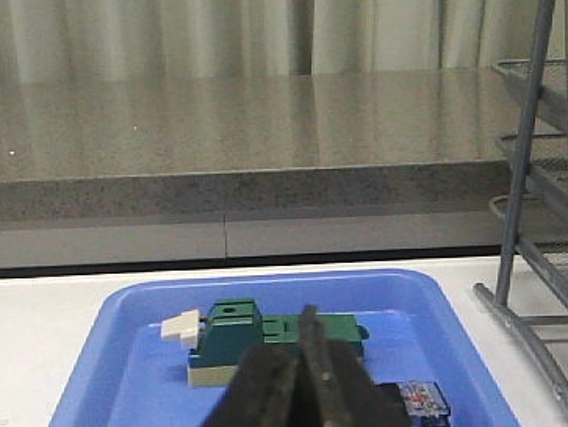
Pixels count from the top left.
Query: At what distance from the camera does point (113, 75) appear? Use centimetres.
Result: 117.8 centimetres
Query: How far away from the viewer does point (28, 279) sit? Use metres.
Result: 0.725 metres
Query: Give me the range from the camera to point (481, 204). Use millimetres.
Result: 711 millimetres
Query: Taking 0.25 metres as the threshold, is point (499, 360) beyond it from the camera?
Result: yes
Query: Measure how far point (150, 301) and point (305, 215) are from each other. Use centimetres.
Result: 17.6 centimetres
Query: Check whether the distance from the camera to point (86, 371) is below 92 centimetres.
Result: yes
